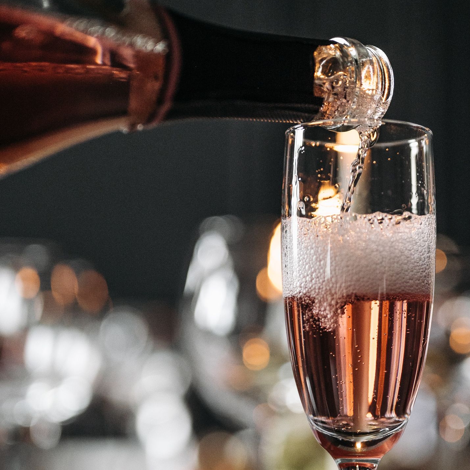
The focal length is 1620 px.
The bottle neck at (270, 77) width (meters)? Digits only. 0.029
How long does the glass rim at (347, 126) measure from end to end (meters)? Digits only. 0.048
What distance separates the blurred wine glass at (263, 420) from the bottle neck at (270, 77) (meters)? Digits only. 0.294
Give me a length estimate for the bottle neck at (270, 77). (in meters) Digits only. 0.077
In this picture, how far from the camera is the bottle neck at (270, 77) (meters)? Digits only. 0.558
